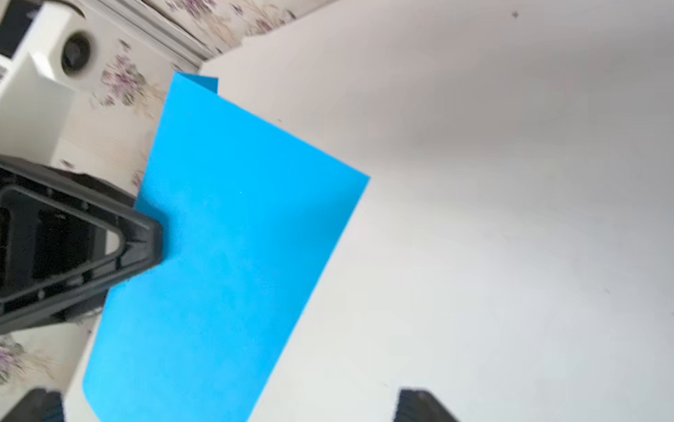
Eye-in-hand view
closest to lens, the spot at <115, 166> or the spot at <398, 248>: The spot at <398, 248>
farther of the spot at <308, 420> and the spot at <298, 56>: The spot at <298, 56>
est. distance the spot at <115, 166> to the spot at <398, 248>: 574mm
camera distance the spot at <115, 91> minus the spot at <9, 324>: 567mm
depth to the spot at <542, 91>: 310mm
